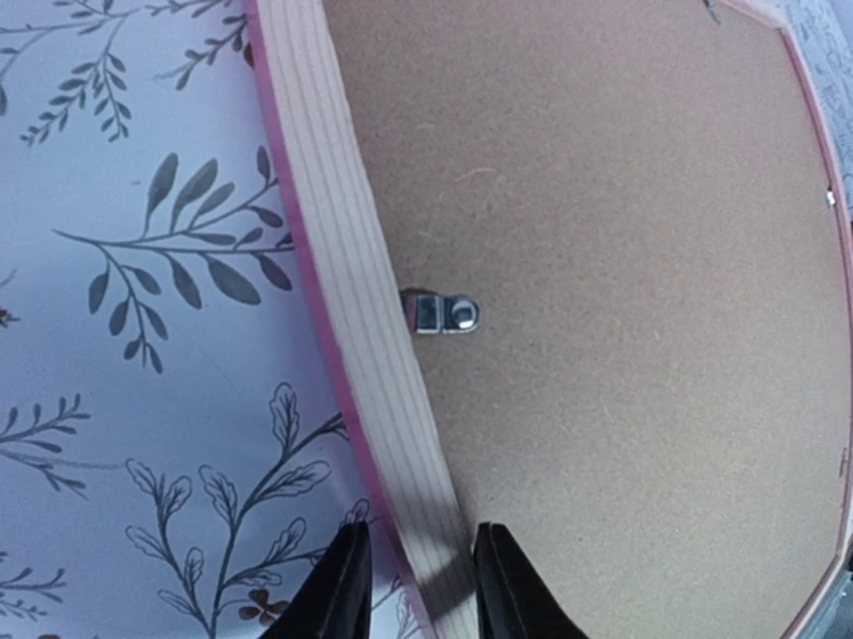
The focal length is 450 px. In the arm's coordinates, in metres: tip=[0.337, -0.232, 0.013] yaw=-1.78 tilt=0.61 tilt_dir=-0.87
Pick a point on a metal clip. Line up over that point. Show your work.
Metal clip: pixel (433, 313)
Spot straight below the gripper: (423, 542)
Offset right in the picture ≈ 0.003 m
Offset up in the picture ≈ 0.052 m
Picture right, in the arm's axes = (cos(yaw), sin(yaw)) = (cos(-1.78), sin(-1.78)) = (-0.208, -0.978)
Picture up, in the arm's axes = (-sin(yaw), cos(yaw)) = (0.978, -0.208)
Move = offset right · picture right + offset up · picture up = 0.003 · (-0.208, -0.978) + 0.052 · (0.978, -0.208) = (0.050, -0.014) m
Goal = tip + move = (0.337, -0.232) + (0.050, -0.014) = (0.387, -0.246) m
Distance to move = √(0.050² + (-0.014)²) = 0.052 m
Already lined up (within 0.02 m)? 0.052 ≥ 0.02, so no
